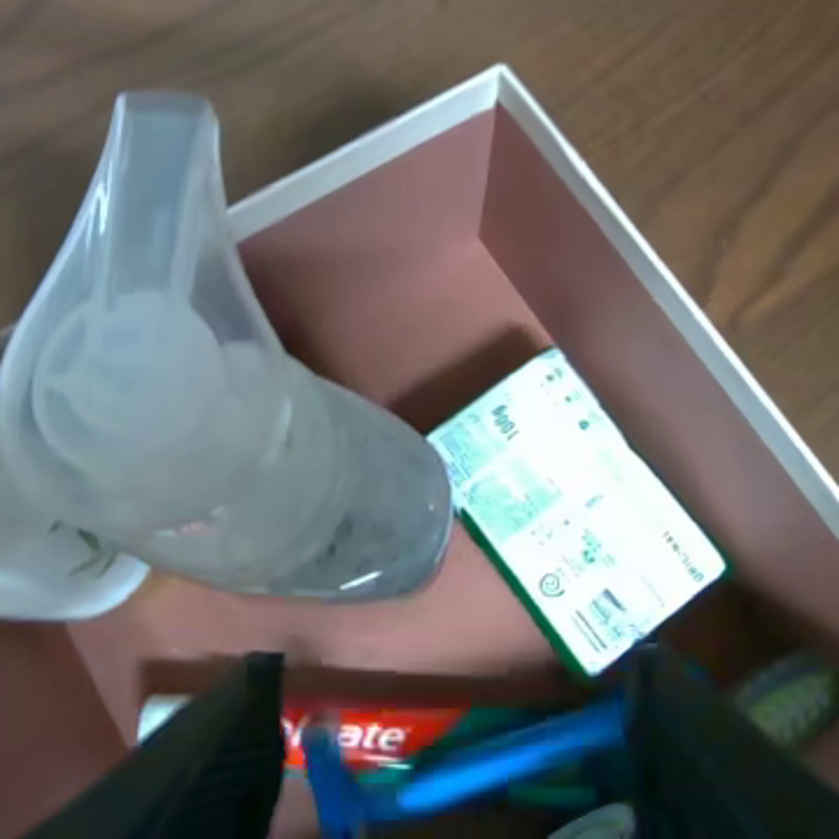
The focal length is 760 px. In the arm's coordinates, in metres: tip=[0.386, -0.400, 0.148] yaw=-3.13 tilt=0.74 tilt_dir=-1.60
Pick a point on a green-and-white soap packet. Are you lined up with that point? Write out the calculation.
Green-and-white soap packet: pixel (586, 525)
Where the gripper would land if it went straight down: (415, 662)
Error right in the image ≈ 0.047 m
Error up in the image ≈ 0.038 m
Image right, in the arm's axes = (cos(yaw), sin(yaw)) = (cos(-3.13), sin(-3.13)) = (-1.000, -0.012)
Image up, in the arm's axes = (-sin(yaw), cos(yaw)) = (0.012, -1.000)
Move = error right × image right + error up × image up = 0.047 × (-1.000, -0.012) + 0.038 × (0.012, -1.000) = (-0.047, -0.039) m
Target = tip + move = (0.386, -0.400) + (-0.047, -0.039) = (0.339, -0.439) m
Length of the move = √((-0.047)² + (-0.039)²) = 0.061 m
Lined up (within 0.02 m)? 0.061 ≥ 0.02, so no
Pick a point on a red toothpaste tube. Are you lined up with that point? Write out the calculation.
Red toothpaste tube: pixel (364, 739)
Where the gripper would land if it went straight down: (415, 662)
Error right in the image ≈ -0.014 m
Error up in the image ≈ -0.021 m
Image right, in the arm's axes = (cos(yaw), sin(yaw)) = (cos(-3.13), sin(-3.13)) = (-1.000, -0.012)
Image up, in the arm's axes = (-sin(yaw), cos(yaw)) = (0.012, -1.000)
Move = error right × image right + error up × image up = -0.014 × (-1.000, -0.012) + (-0.021) × (0.012, -1.000) = (0.014, 0.021) m
Target = tip + move = (0.386, -0.400) + (0.014, 0.021) = (0.400, -0.379) m
Length of the move = √(0.014² + 0.021²) = 0.025 m
Lined up (within 0.02 m)? 0.025 ≥ 0.02, so no
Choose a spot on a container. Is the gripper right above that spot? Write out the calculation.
Container: pixel (749, 399)
Where the gripper would land if it went straight down: (415, 662)
Error right in the image ≈ 0.072 m
Error up in the image ≈ 0.058 m
Image right, in the arm's axes = (cos(yaw), sin(yaw)) = (cos(-3.13), sin(-3.13)) = (-1.000, -0.012)
Image up, in the arm's axes = (-sin(yaw), cos(yaw)) = (0.012, -1.000)
Move = error right × image right + error up × image up = 0.072 × (-1.000, -0.012) + 0.058 × (0.012, -1.000) = (-0.071, -0.059) m
Target = tip + move = (0.386, -0.400) + (-0.071, -0.059) = (0.315, -0.459) m
Length of the move = √((-0.071)² + (-0.059)²) = 0.092 m
Lined up (within 0.02 m)? 0.092 ≥ 0.02, so no
